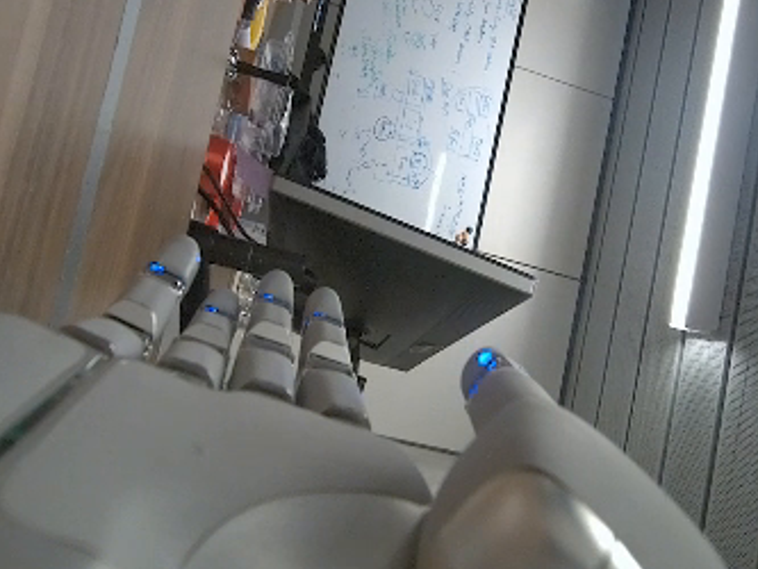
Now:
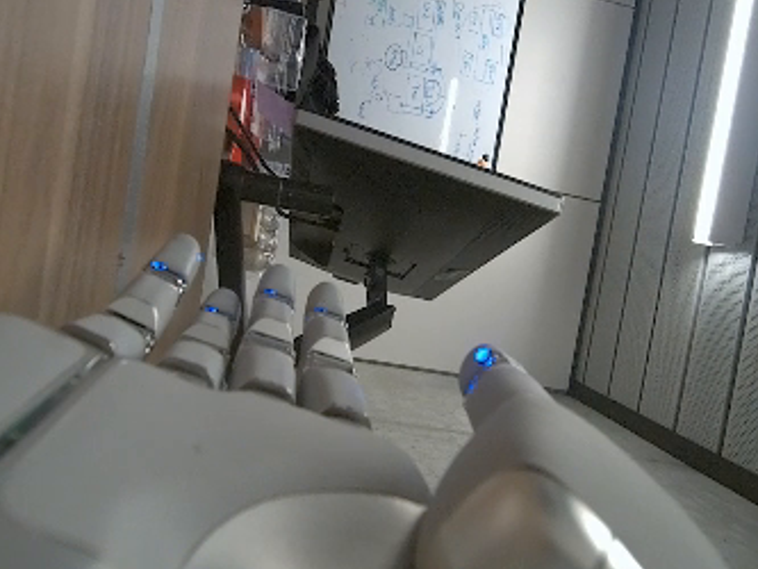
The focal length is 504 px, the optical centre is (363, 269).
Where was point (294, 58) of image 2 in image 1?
[279, 125]
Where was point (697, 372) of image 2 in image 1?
[676, 459]
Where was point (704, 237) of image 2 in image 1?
[680, 323]
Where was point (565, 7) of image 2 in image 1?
[548, 95]
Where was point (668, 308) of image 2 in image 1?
[646, 391]
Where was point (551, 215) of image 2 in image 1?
[525, 296]
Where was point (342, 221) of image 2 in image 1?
[316, 288]
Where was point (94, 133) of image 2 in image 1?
[22, 199]
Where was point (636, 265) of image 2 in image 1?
[614, 345]
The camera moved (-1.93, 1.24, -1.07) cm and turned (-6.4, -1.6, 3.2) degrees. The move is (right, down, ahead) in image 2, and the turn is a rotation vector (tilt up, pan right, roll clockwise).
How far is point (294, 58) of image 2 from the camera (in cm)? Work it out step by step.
Match in image 1: (279, 125)
Lens distortion: small, but non-square pixels can throw off triangulation
Depth ≈ 81.0 cm
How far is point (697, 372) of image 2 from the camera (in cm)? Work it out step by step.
Match in image 1: (676, 459)
Lens distortion: small, but non-square pixels can throw off triangulation
Depth ≈ 177.3 cm
